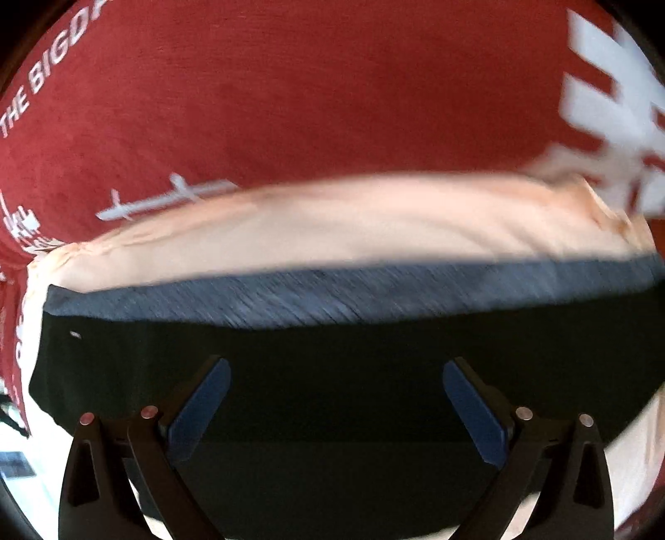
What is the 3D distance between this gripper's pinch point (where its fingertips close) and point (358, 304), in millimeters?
45

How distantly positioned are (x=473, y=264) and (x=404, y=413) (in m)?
0.111

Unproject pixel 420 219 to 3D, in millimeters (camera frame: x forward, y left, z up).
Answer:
(180, -63, 47)

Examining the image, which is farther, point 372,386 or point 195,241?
point 195,241

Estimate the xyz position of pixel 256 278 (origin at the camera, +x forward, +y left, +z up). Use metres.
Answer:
(0.179, 0.057, 0.003)

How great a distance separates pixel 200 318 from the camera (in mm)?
176

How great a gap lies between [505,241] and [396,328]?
0.109m

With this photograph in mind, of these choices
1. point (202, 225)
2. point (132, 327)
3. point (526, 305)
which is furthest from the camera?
point (202, 225)

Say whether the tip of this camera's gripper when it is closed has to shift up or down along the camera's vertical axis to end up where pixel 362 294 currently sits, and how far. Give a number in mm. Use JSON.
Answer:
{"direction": "up", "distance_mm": 27}

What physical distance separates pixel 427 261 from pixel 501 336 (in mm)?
75

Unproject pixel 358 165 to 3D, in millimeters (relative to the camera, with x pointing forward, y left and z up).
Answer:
(166, -16, 81)

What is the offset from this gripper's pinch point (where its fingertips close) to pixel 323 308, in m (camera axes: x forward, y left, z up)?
(0.039, 0.008, 0.018)

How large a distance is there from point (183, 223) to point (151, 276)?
0.068 m

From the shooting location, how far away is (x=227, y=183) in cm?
16.6

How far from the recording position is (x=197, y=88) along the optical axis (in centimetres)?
10.1

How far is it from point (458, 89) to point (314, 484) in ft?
0.831

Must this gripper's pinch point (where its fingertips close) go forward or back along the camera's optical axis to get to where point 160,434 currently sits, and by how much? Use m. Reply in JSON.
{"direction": "back", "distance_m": 0.075}

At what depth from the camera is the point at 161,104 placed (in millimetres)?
104

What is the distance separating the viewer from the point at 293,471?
0.134 meters

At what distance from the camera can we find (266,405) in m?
0.153

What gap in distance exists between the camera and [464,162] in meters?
0.155

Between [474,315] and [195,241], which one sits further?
[195,241]

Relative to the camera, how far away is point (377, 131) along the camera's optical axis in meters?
0.137

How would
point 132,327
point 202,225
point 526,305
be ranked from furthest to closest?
point 202,225 > point 132,327 > point 526,305

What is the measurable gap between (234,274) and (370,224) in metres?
0.107

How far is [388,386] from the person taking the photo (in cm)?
14.9

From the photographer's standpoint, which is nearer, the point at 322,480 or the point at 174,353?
the point at 322,480
